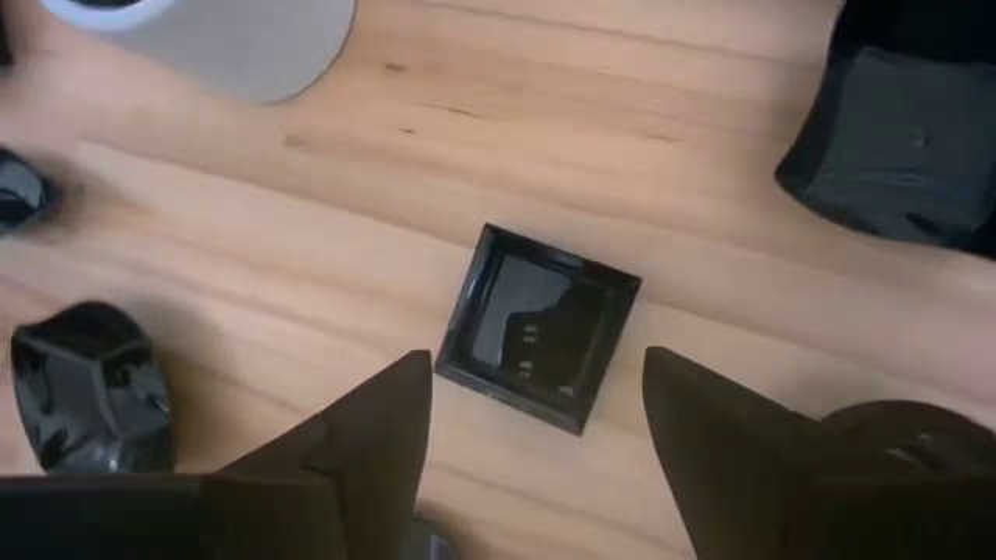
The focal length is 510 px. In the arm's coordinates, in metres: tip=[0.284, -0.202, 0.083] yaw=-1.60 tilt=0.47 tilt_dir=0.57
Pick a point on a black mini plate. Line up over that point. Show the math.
Black mini plate: pixel (545, 302)
Spot straight below the gripper: (586, 338)
Error right in the picture ≈ -0.016 m
Error up in the picture ≈ 0.014 m
Picture right, in the arm's axes = (cos(yaw), sin(yaw)) = (cos(-1.60), sin(-1.60)) = (-0.029, -1.000)
Picture up, in the arm's axes = (-sin(yaw), cos(yaw)) = (1.000, -0.029)
Move = error right · picture right + error up · picture up = -0.016 · (-0.029, -1.000) + 0.014 · (1.000, -0.029) = (0.014, 0.016) m
New position = tip + move = (0.284, -0.202) + (0.014, 0.016) = (0.298, -0.186) m
Length of the move = √(0.014² + 0.016²) = 0.021 m
Lined up to begin with (within 0.02 m)? 0.021 ≥ 0.02, so no
